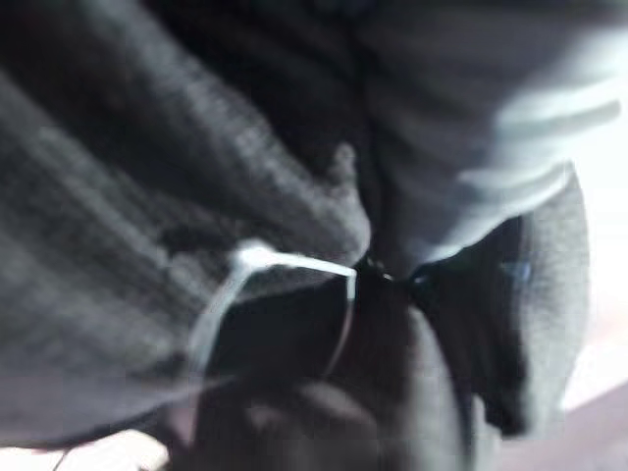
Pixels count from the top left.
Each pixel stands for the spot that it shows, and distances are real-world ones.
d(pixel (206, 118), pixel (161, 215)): 1.0 inches
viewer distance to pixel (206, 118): 2.8 inches
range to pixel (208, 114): 2.8 inches
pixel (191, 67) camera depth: 2.7 inches
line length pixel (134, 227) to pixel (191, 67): 1.5 inches
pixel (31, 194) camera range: 2.5 inches
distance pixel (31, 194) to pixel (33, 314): 1.0 inches
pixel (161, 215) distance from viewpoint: 3.0 inches
